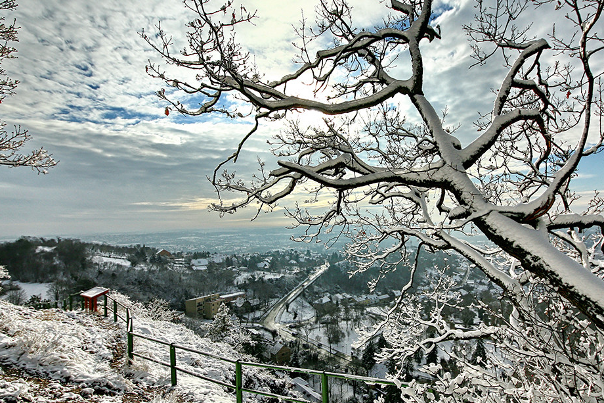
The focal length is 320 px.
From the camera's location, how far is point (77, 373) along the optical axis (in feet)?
22.6

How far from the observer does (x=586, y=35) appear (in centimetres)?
298

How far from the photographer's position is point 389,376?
3.53m

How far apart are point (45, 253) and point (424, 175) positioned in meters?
77.5

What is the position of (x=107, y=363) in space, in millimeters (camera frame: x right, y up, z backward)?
(-4433, -3880, -8307)

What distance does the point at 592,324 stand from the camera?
2345 millimetres

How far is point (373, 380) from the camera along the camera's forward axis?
3.95 m

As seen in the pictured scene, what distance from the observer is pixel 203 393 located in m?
7.26

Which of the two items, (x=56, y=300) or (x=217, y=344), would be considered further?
(x=56, y=300)

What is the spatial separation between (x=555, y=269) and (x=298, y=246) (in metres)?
5.13

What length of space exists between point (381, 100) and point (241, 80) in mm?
1831

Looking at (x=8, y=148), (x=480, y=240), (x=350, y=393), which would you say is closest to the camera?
(x=480, y=240)

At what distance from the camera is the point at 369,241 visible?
6.14 m

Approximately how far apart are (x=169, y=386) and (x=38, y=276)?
2614 inches

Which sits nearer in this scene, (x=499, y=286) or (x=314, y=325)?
(x=499, y=286)

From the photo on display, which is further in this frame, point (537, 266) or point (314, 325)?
point (314, 325)

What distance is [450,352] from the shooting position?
2.81 meters

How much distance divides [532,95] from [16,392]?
998 cm

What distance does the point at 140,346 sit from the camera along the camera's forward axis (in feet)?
37.6

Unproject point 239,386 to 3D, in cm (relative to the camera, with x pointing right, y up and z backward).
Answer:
(-97, -315, -549)

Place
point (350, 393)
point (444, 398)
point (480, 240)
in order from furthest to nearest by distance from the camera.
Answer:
point (350, 393) → point (480, 240) → point (444, 398)

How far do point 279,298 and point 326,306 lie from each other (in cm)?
1576

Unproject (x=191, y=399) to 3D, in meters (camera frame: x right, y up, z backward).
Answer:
(-2.13, -4.03, -6.73)
